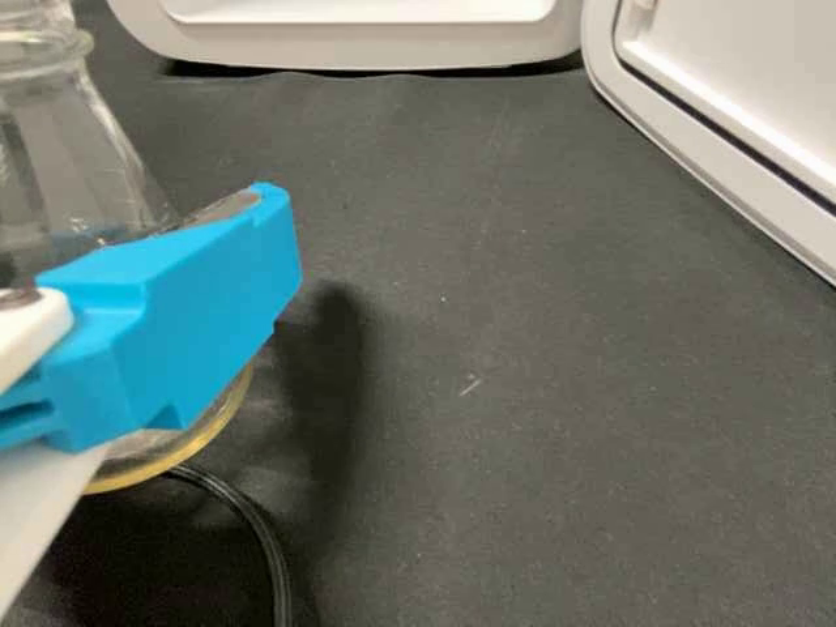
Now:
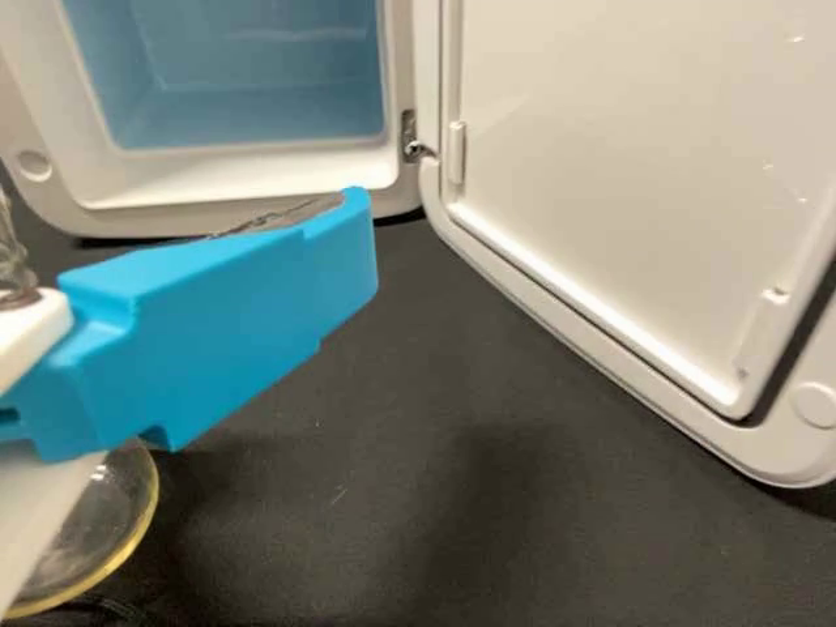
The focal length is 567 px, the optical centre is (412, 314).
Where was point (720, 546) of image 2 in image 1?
out of view
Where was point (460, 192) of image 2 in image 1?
[645, 24]
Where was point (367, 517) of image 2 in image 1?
[504, 416]
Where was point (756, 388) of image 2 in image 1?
out of view
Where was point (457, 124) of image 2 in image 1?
out of view
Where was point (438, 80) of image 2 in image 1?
out of view
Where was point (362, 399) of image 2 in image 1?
[496, 277]
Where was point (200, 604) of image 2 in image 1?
[308, 485]
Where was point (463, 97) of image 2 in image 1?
out of view
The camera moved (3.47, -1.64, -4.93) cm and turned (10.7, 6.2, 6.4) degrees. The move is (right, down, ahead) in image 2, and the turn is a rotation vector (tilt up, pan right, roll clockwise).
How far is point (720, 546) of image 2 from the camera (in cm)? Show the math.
Same point in image 1: out of view, so can't triangulate
Depth by eye ≈ 21.8 cm
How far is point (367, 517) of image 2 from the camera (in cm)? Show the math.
Same point in image 1: (504, 416)
Lens distortion: small
Without the rotation = (504, 416) rotated by (-10.7, -6.2, -6.4) degrees = (462, 520)
Shift in x = 462 − 367 = 95 px
Pixels from centre = 462 − 412 = 50 px
Depth = (focal length × move right − pixels from centre × move ahead) ÷ shift = (567 × 3.47 − 50 × (-4.93)) ÷ 95 = (1967.49 − (-246.5)) ÷ 95 = 2213.99 ÷ 95 = 23.3 cm
